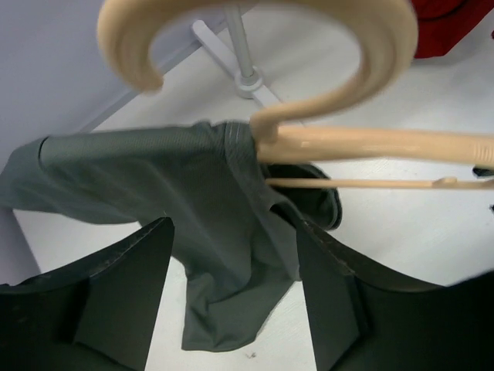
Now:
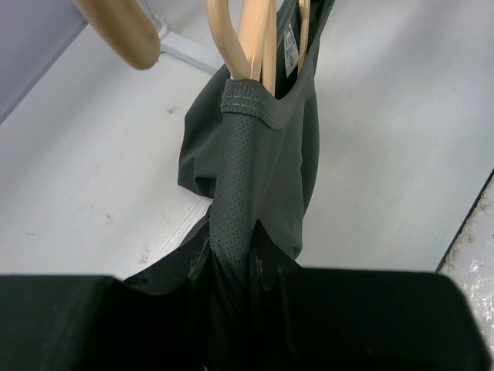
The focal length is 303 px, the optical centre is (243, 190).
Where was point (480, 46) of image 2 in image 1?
out of view
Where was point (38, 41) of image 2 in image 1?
[156, 57]
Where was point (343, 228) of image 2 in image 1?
hidden
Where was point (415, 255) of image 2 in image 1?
hidden
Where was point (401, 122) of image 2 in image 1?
[428, 234]
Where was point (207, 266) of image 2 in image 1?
on the gripper
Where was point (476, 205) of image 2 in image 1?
hidden
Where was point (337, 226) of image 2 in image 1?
hidden
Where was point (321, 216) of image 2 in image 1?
hidden
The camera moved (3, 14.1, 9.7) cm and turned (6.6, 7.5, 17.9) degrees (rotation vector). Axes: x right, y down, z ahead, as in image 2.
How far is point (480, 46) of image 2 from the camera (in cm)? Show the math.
Same point in image 1: out of view, so can't triangulate
Depth by eye ~ 44.2 cm
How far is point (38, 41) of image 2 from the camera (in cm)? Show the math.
Same point in image 1: (156, 57)
Lens distortion: small
Corrected for the turn = (156, 57) rotated by (-6.6, -7.5, -17.9) degrees = (83, 130)
Shift in y = 130 - 41 = 89 px
Pixels from centre = 130 - 190 = -60 px
Depth = (focal length * move down - pixels from centre * move ahead) / shift = (303 * 14.1 - (-60) * 9.7) / 89 = (4272.3 - (-582)) / 89 = 4854.3 / 89 = 54.5 cm
